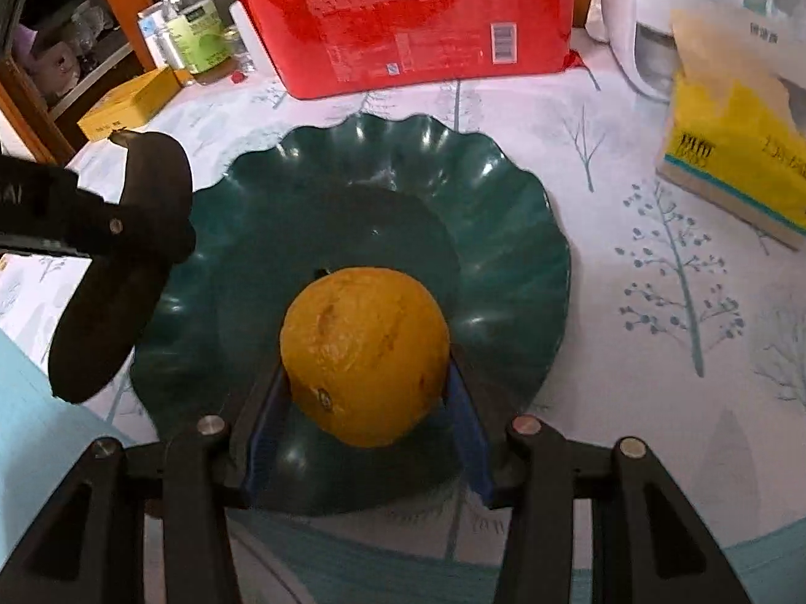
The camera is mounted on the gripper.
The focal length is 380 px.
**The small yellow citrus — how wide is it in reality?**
approx. 51mm

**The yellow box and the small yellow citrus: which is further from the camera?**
the yellow box

